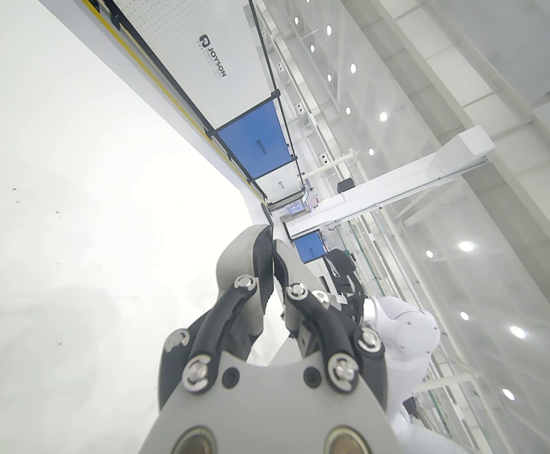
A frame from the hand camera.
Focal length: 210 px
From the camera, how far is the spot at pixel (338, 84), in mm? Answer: 4682 mm
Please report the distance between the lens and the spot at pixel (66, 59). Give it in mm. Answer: 228 mm
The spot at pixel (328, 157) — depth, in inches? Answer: 212.0 in
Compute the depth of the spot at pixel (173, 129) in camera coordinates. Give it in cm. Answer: 43.1 cm
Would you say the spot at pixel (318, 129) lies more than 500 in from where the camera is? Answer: No
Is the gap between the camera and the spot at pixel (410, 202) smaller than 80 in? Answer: No
